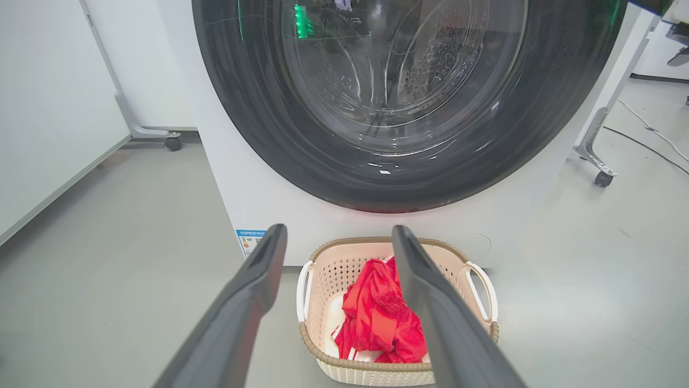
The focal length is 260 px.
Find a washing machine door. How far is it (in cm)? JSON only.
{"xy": [280, 145], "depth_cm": 36.2}
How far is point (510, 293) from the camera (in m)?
0.56
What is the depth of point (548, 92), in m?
0.31
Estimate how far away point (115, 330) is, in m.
0.47
